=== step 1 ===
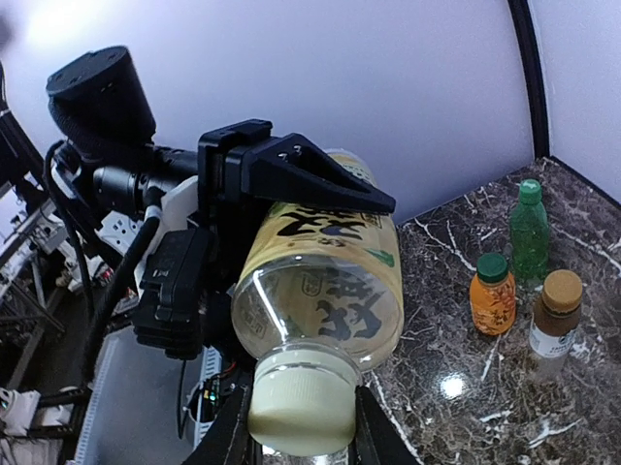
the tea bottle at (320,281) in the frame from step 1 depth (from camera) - 12 centimeters
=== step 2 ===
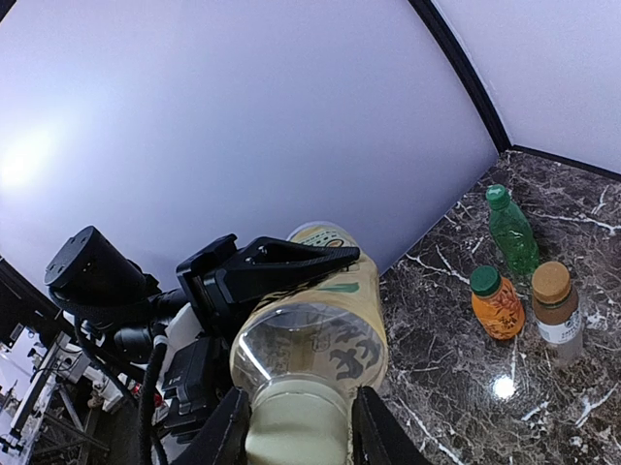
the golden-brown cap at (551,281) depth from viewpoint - 24 centimeters
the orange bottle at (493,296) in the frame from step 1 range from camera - 35 centimeters
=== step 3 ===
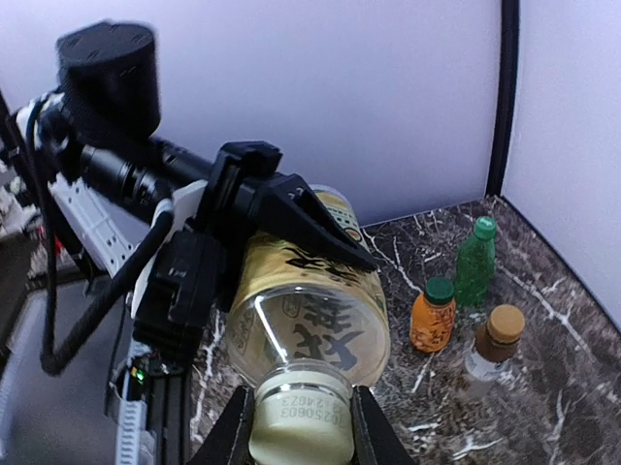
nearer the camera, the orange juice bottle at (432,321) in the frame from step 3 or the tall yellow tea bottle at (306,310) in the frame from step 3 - The tall yellow tea bottle
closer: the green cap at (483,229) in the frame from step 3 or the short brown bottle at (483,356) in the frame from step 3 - The short brown bottle
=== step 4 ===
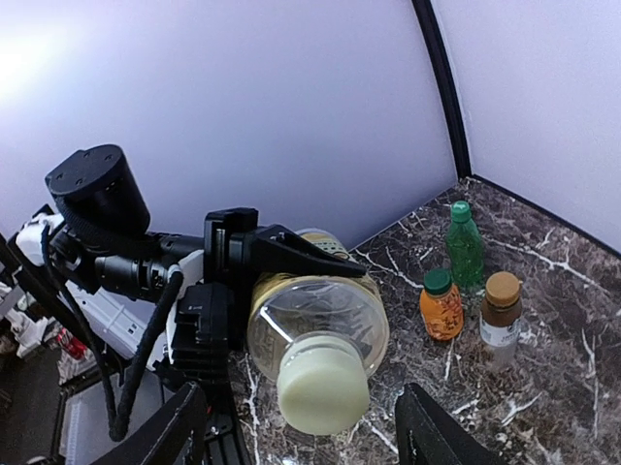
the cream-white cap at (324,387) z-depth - 10 centimeters
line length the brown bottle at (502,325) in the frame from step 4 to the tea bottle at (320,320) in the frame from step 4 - 28 centimeters
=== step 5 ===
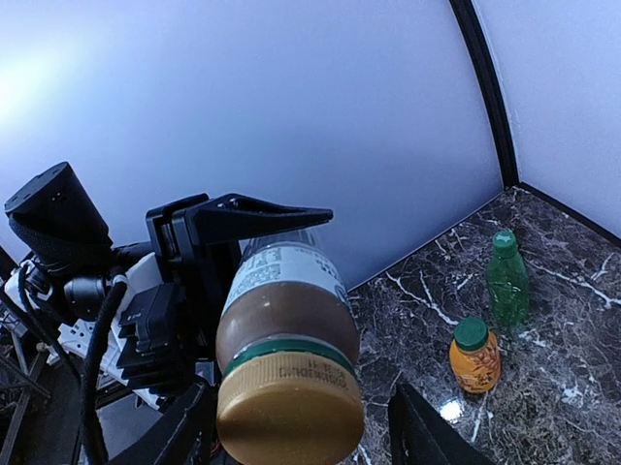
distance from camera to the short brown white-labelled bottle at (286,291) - 10 centimeters
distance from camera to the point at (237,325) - 10 centimeters
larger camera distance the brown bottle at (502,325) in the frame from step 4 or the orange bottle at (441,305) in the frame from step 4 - The orange bottle
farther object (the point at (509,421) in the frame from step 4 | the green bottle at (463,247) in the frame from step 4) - The green bottle at (463,247) in the frame from step 4
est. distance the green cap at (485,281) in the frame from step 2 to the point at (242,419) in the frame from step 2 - 36 centimeters
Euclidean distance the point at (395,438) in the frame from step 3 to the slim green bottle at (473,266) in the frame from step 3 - 44 centimeters
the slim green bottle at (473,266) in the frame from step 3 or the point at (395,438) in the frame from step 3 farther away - The slim green bottle at (473,266) in the frame from step 3
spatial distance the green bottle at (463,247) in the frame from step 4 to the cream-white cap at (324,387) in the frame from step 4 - 45 centimeters
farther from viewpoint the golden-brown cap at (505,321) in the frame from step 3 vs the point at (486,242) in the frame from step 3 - The point at (486,242) in the frame from step 3
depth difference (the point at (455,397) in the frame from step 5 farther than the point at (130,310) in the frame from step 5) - 26 centimeters
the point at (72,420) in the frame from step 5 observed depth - 191 centimeters
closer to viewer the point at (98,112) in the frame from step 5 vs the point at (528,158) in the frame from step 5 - The point at (98,112) in the frame from step 5
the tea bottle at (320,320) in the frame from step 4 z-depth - 15 centimeters
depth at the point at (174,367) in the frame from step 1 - 62 centimeters
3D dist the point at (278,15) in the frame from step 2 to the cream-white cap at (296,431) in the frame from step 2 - 61 centimeters
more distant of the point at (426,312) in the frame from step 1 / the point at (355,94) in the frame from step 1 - The point at (355,94) in the frame from step 1
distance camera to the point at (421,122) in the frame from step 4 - 70 centimeters
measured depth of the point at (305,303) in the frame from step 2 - 13 centimeters
